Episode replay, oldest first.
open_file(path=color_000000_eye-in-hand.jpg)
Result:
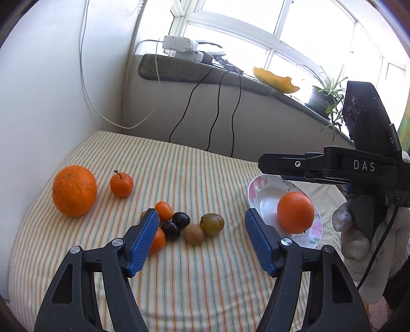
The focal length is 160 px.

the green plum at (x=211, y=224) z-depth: 0.20 meters.
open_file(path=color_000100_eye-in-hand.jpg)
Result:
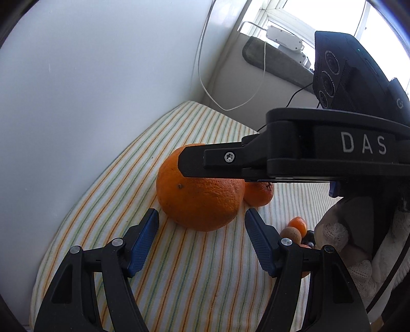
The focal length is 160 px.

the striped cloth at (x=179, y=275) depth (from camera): 0.10 meters.
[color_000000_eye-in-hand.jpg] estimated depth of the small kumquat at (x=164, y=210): 0.20 meters.
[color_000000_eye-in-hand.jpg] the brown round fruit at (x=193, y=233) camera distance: 0.19 meters.
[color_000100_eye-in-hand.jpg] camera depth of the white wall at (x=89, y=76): 0.07 meters.
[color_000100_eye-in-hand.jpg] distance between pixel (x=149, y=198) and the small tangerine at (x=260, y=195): 0.11 meters.
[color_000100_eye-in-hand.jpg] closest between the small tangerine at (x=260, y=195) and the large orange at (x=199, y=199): The large orange.
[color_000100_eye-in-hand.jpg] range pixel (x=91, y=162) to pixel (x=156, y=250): 0.09 meters.
